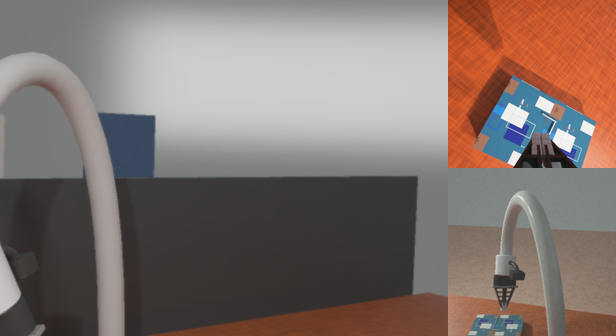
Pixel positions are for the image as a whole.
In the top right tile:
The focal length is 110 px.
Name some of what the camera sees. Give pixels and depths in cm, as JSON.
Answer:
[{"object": "book", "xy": [528, 119], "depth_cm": 18.2}]

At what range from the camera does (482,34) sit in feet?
0.697

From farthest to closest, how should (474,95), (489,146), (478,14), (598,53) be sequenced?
1. (598,53)
2. (478,14)
3. (474,95)
4. (489,146)

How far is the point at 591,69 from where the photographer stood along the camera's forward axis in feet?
0.859

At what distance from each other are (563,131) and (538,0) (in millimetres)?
276

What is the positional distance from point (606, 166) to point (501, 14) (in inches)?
14.59

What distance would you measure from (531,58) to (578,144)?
17.6 centimetres

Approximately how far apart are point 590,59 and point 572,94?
0.094 meters

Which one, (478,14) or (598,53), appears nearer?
(478,14)

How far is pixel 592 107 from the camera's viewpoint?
0.248 m

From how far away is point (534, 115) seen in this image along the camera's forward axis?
0.609 feet

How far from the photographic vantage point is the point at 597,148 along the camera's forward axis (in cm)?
23.5

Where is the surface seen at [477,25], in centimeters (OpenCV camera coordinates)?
(-10.2, -10.9, 21.3)

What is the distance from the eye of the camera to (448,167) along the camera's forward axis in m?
0.169

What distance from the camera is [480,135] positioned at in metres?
0.162

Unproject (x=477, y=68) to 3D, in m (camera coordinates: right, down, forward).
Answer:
(-0.097, -0.028, 0.201)

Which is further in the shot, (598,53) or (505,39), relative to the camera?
(598,53)

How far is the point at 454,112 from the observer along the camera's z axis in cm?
18.2
